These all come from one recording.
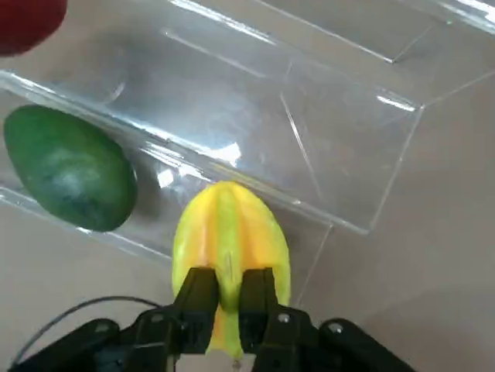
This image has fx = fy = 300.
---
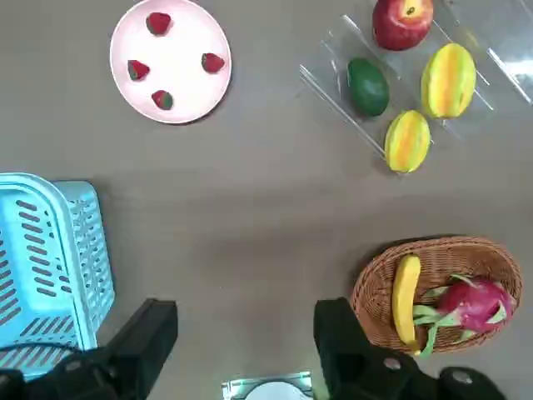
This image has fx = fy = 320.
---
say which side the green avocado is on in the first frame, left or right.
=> Left.
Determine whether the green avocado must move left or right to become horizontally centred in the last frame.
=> Left.
